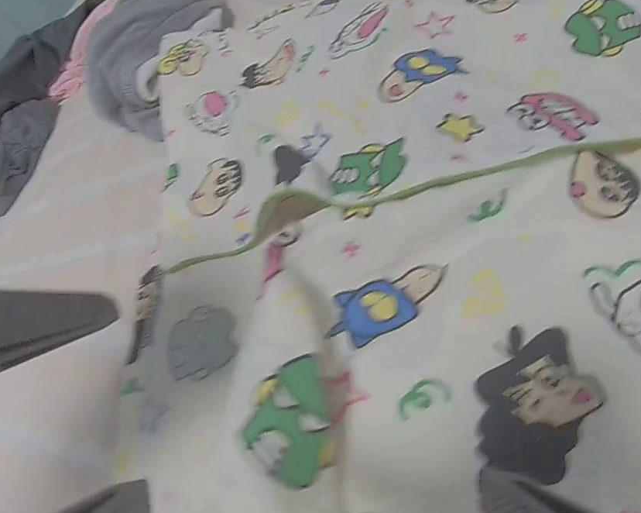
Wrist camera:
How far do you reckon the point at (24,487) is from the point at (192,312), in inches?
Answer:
7.5 in
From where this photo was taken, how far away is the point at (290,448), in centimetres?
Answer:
16.5 cm
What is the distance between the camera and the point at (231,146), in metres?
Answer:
0.280 m
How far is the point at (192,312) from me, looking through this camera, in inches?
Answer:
8.9 in
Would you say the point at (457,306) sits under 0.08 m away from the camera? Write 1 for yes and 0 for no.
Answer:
0
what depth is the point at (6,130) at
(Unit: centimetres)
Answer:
47.3 cm
